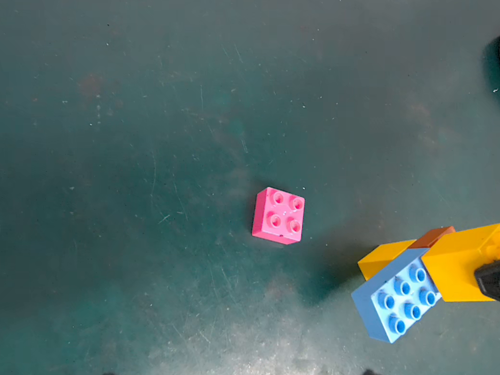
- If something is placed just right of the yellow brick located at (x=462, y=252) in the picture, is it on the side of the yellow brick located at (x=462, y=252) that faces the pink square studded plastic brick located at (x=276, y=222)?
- no
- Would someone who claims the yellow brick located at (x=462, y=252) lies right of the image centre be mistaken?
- no
